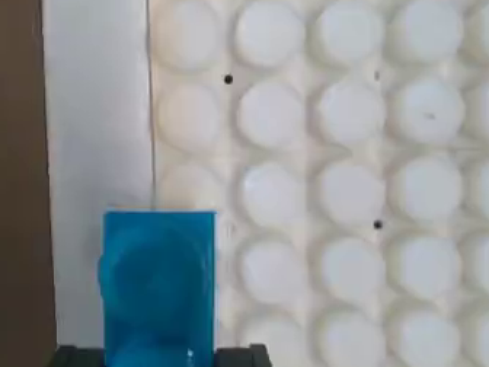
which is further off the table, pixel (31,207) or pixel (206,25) pixel (206,25)
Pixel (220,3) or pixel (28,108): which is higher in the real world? pixel (220,3)
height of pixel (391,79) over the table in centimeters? 1.6
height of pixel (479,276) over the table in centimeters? 2.2
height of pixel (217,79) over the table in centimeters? 1.8
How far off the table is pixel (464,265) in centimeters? 1.9
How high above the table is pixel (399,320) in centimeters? 2.0
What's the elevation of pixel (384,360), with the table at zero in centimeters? 2.0
